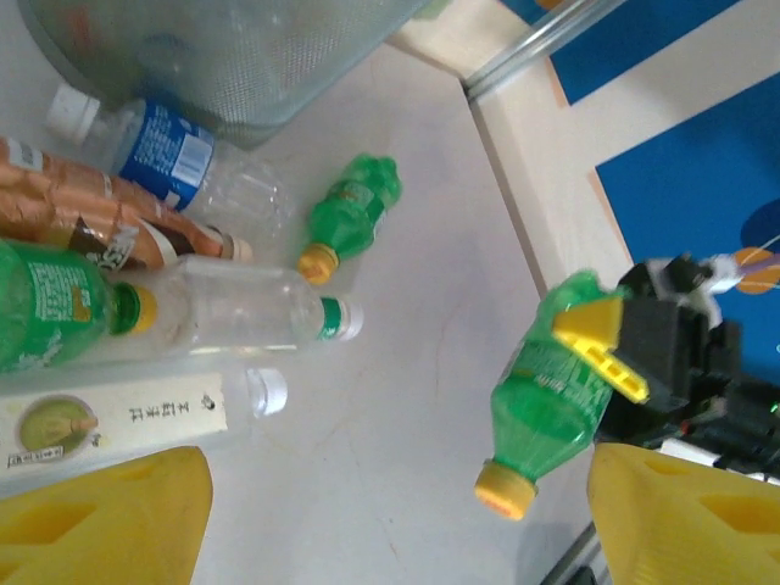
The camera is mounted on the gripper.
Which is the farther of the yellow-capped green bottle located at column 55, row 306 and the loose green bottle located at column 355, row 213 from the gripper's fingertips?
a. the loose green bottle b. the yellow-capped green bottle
a
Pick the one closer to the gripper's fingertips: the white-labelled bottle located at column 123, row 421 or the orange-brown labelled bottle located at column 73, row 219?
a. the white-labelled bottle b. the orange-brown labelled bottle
a
